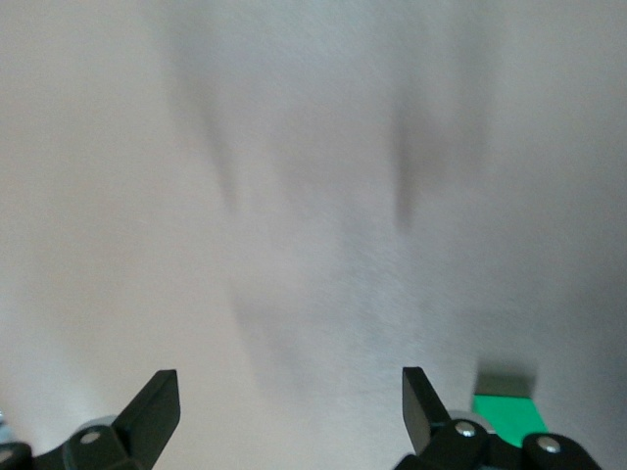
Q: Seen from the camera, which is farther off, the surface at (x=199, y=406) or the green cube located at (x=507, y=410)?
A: the surface at (x=199, y=406)
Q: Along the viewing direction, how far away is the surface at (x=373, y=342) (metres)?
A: 0.23m
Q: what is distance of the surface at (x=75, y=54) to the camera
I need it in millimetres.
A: 191mm
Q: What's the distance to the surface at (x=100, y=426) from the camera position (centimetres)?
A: 11cm
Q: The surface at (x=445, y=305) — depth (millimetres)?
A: 216mm
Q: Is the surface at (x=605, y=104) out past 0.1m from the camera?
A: yes
